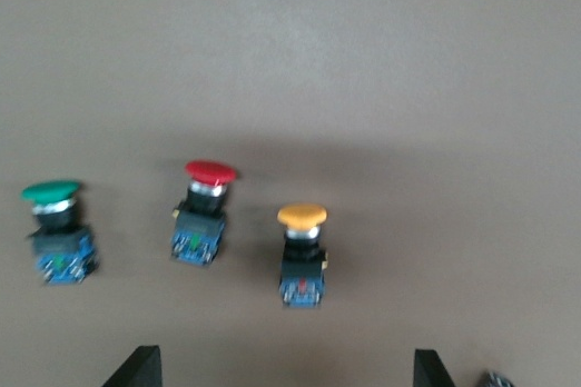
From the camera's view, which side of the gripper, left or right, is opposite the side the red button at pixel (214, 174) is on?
right
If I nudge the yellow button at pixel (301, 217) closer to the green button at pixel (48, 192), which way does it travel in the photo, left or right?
left
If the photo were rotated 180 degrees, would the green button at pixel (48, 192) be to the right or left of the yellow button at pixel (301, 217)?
right
